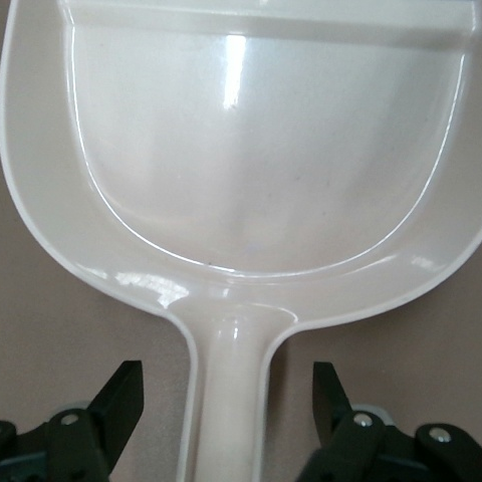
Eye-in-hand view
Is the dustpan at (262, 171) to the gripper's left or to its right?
right
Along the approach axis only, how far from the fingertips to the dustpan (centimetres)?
4.7 cm
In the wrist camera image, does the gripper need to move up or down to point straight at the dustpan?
up
